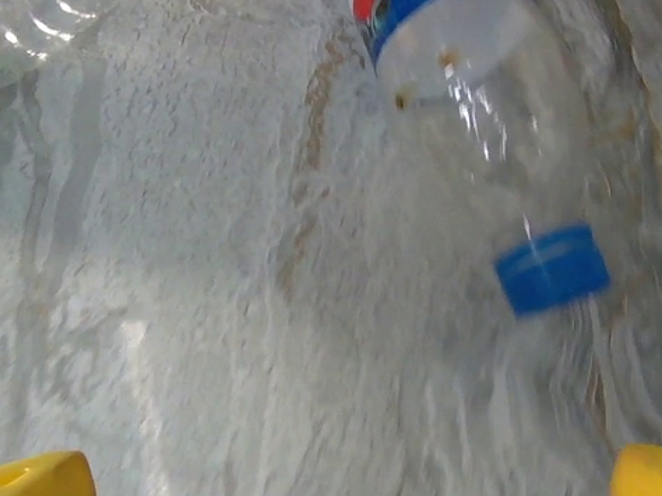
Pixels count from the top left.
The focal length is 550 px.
Q1. Does the blue cap at pixel (549, 268) fall at a range of less than 63 millimeters from the camera? Return a boolean.
A1. False

Q2. Pixel (39, 315) or pixel (421, 95): which one is nearer the camera?
A2. Pixel (421, 95).

Q3. Tell me how far into the scene pixel (571, 120) sits, measured from the camera.
A3. 162 millimeters.

Q4. What's the range from the camera to pixel (391, 173)?
A4. 213 millimeters.

Q5. please estimate depth for pixel (366, 252)
A5. 204 millimeters.

